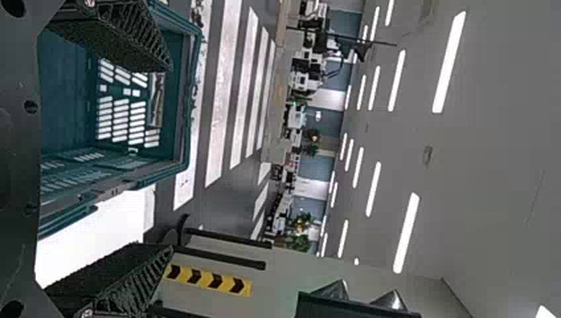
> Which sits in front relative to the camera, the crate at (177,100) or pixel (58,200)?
Pixel (58,200), I think.
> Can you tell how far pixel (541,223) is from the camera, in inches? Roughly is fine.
75 in from the camera.
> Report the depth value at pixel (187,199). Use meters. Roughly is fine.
Pixel (187,199) sits about 2.81 m away.
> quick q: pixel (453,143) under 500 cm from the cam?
yes
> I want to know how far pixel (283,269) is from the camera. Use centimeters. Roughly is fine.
279 cm from the camera.
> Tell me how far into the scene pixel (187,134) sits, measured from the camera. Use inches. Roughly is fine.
Around 17 in.
